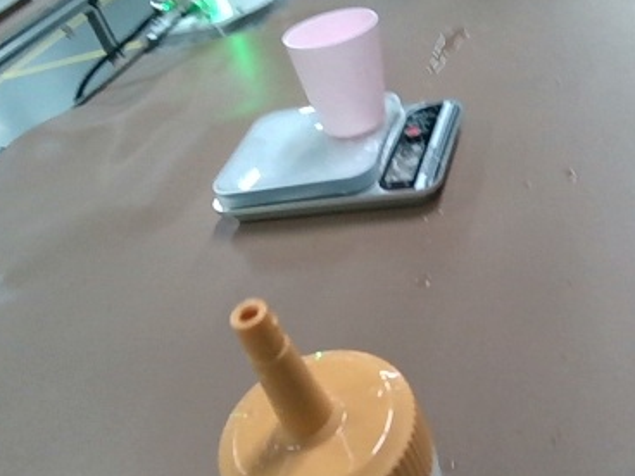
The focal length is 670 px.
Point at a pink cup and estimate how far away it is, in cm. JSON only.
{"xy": [333, 45], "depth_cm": 49.7}
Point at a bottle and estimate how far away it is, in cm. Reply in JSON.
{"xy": [330, 464], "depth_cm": 15.2}
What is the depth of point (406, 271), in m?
0.469
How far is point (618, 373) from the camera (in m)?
0.352
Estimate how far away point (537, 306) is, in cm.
40.6
